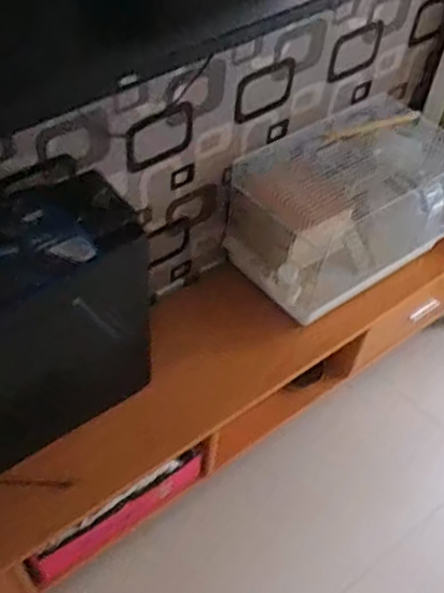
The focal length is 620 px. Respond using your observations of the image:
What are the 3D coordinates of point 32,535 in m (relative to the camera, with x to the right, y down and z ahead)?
(-0.369, 0.463, 1.128)

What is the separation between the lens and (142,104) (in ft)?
3.789

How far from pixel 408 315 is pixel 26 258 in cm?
107.4

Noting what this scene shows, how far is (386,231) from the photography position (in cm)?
153.9

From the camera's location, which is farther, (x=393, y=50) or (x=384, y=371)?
(x=384, y=371)

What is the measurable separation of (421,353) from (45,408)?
1141 millimetres

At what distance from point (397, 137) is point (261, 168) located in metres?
0.392

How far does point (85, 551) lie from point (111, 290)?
603 millimetres

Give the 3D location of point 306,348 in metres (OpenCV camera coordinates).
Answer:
(0.191, 0.124, 1.440)

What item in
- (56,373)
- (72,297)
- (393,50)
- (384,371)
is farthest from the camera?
(384,371)

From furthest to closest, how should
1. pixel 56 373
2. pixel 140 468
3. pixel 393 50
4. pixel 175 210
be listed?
1. pixel 393 50
2. pixel 175 210
3. pixel 140 468
4. pixel 56 373

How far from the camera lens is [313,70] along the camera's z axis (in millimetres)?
1426

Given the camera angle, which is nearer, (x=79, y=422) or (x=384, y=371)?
(x=79, y=422)

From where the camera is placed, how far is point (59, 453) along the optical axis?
1.257m

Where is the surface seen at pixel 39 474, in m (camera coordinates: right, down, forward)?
(-0.374, 0.363, 1.201)

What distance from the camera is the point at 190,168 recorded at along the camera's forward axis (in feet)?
4.486

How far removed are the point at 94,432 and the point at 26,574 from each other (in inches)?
12.72

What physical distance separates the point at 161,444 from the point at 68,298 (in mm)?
431

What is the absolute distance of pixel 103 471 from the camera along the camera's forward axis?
4.067 feet

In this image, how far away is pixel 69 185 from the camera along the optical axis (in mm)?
1164

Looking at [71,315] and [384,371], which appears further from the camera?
[384,371]

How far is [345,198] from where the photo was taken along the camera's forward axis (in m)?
1.714

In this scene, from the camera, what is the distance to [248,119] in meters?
1.388
